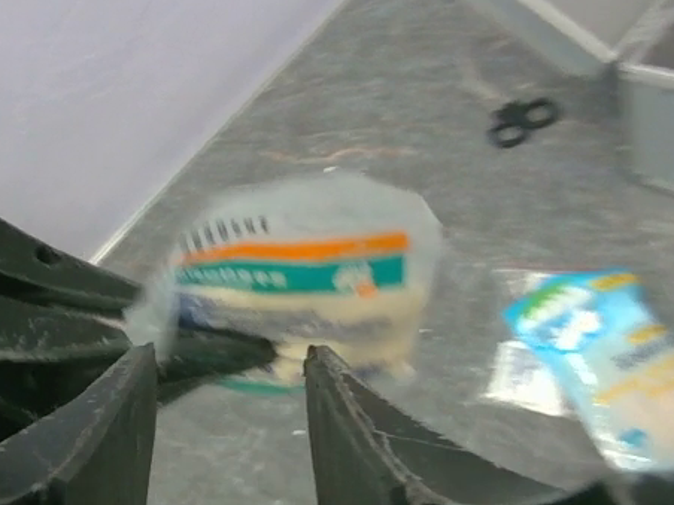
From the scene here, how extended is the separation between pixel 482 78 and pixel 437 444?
64.0 centimetres

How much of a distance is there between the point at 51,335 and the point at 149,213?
61.2 centimetres

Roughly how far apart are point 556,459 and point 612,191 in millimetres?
225

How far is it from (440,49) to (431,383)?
1.293 feet

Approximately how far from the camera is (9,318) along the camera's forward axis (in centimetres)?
17.7

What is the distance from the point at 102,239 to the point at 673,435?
2.054ft

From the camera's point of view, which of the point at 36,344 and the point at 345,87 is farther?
the point at 345,87

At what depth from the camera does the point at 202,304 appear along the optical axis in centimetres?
19.8

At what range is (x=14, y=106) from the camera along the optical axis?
2.273 feet

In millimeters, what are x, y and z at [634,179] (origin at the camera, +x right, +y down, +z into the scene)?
(229, -56, 547)

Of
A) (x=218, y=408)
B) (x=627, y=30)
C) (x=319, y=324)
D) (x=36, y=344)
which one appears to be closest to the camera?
(x=36, y=344)

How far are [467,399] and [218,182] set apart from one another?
0.403m

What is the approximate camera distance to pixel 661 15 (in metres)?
0.478

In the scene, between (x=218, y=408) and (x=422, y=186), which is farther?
(x=422, y=186)

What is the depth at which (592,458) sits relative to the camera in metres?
0.440

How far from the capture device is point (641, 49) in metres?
0.469

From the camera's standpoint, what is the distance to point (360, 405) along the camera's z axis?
4.10 inches

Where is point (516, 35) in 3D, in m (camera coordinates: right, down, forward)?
(0.130, -0.160, 0.509)

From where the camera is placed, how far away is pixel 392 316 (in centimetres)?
19.9

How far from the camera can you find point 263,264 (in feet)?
0.602

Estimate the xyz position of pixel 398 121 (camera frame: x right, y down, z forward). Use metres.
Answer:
(0.061, -0.135, 0.693)

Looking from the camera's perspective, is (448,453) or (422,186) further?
(422,186)

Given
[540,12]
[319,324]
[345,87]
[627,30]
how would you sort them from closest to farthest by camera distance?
1. [319,324]
2. [540,12]
3. [627,30]
4. [345,87]
